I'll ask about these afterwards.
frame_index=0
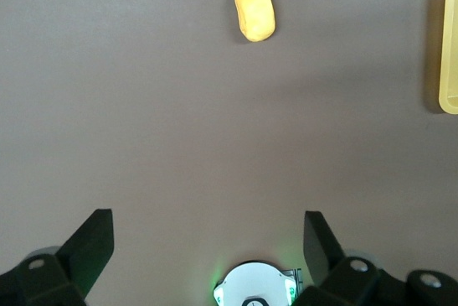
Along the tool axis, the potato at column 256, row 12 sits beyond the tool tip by 354 millimeters.
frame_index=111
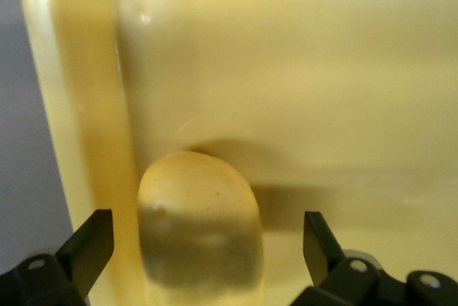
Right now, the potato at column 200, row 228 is 22 millimeters from the gripper tips.
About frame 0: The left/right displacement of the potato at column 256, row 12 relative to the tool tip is 50 millimeters to the right.
